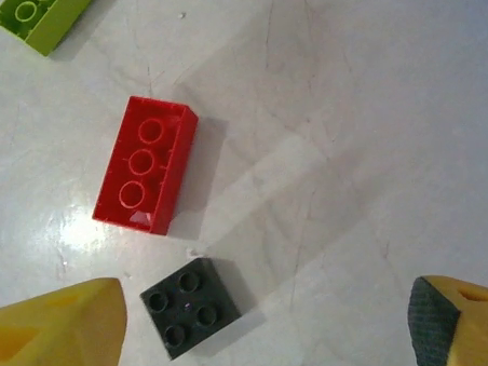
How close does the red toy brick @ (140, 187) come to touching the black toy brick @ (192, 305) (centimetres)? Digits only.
2
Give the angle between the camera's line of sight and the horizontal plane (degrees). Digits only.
75
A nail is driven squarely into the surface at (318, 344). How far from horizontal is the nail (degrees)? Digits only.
90
